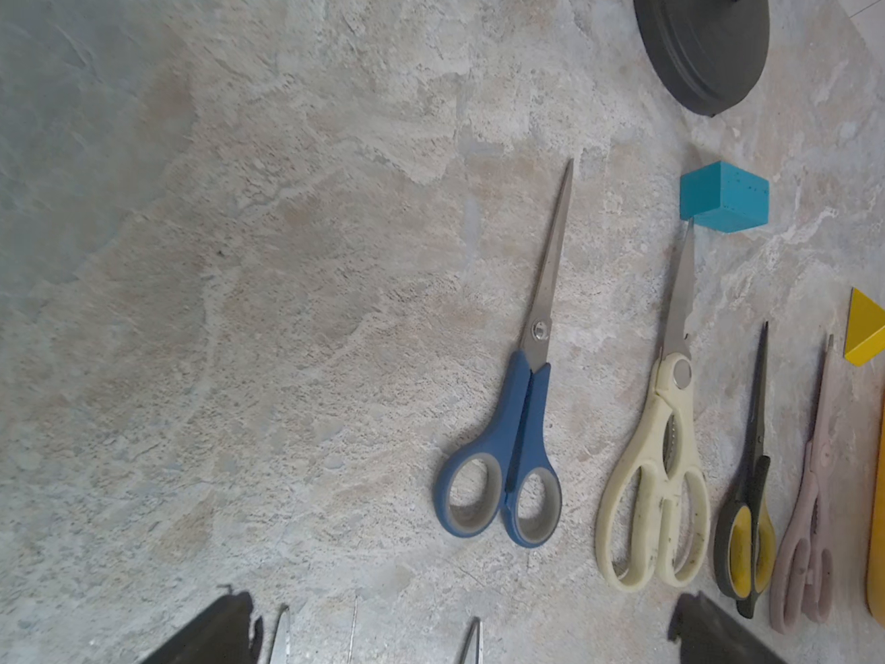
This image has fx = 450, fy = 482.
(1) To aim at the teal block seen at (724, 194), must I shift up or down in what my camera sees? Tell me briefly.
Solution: That's a move up.
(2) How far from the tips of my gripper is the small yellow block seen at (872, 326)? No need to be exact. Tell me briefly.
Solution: 17 in from the fingertips.
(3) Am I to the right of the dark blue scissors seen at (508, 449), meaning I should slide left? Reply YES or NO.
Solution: NO
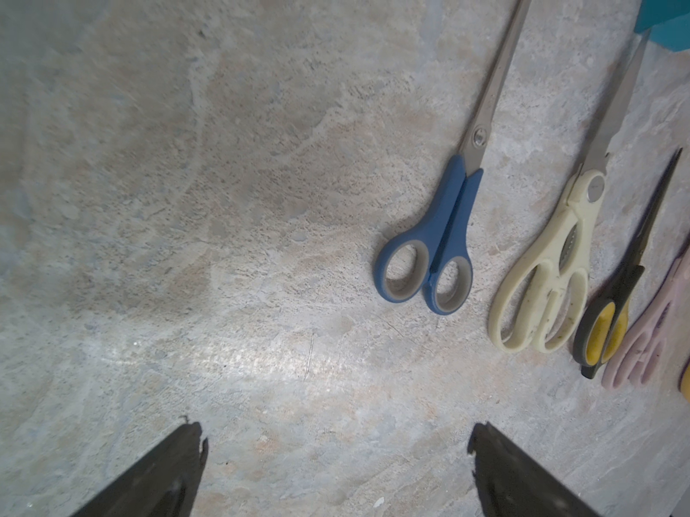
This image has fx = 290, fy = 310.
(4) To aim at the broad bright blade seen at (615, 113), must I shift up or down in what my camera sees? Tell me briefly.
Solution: That's a move up.
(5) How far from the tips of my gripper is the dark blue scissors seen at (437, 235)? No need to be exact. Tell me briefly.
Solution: 4 in from the fingertips.
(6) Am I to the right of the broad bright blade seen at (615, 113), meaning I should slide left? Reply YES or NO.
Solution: NO
